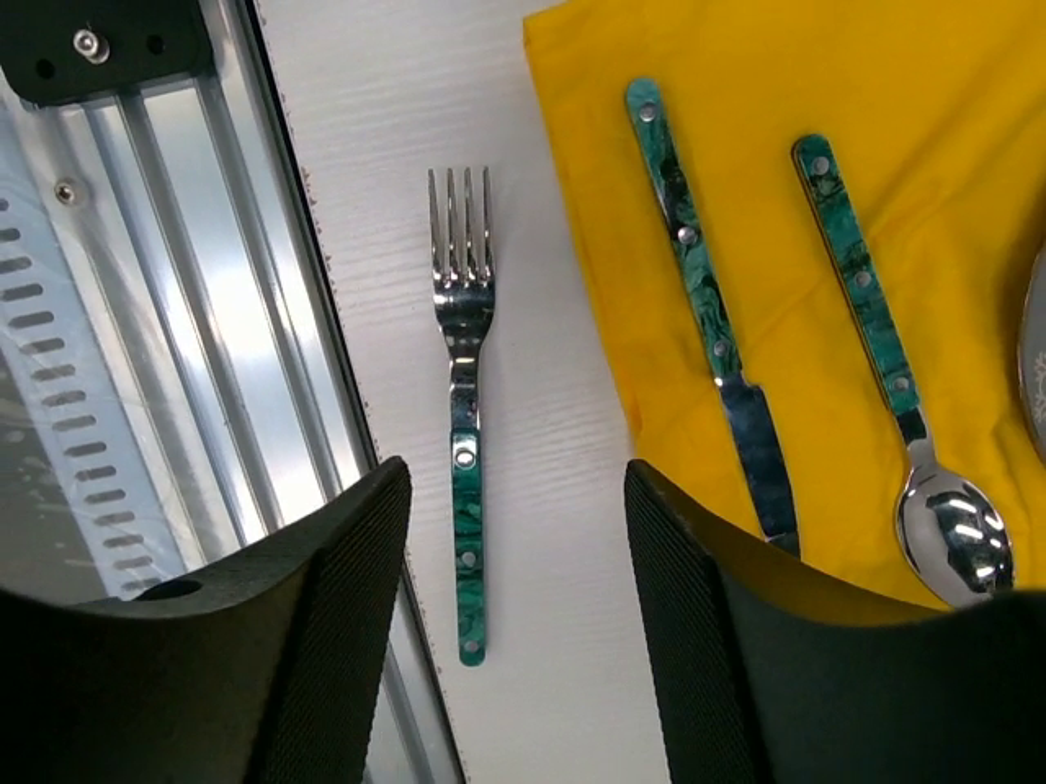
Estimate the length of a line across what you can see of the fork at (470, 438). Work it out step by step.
Real span: about 18.3 cm
Edge pixels: (462, 248), (481, 663)
Apparent span = sqrt((481 - 462)^2 + (663 - 248)^2) = 415 px
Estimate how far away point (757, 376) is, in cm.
25.5
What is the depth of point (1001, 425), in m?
0.255
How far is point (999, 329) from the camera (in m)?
0.246
